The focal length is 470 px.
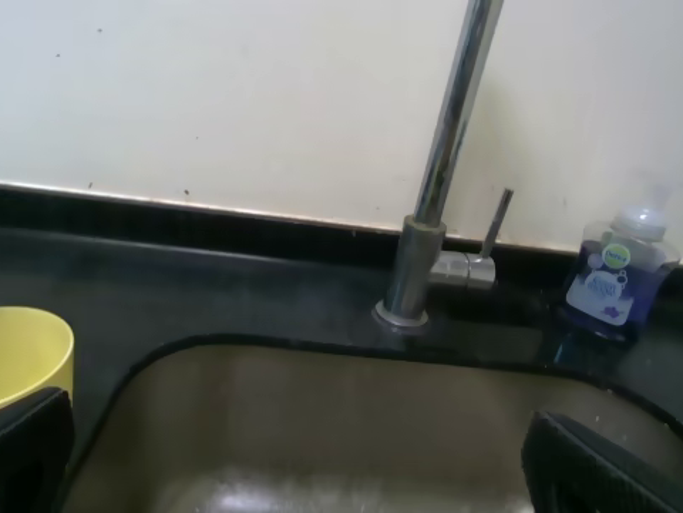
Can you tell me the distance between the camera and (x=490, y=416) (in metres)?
0.33

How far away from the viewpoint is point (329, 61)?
0.47m

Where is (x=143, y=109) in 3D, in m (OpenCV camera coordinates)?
(-0.215, -0.160, 0.487)

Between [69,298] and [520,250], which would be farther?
[520,250]

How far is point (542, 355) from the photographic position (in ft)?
1.34

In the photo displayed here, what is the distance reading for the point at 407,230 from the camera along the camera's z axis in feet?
1.39

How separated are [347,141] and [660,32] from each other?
31.1 centimetres

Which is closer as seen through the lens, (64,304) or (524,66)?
(64,304)

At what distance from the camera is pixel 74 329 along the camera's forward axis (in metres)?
0.33

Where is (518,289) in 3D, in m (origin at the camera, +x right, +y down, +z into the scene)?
(0.185, 0.035, 0.505)

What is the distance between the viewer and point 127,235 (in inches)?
18.58

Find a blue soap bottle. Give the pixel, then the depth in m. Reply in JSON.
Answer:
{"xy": [621, 271], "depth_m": 0.455}

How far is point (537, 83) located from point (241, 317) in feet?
1.22

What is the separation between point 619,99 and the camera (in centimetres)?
49.3

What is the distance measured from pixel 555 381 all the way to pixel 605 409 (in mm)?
36

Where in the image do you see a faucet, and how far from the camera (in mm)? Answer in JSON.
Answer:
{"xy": [443, 171], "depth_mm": 405}

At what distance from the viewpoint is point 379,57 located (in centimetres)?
47.2

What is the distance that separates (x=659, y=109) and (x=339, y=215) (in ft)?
1.12
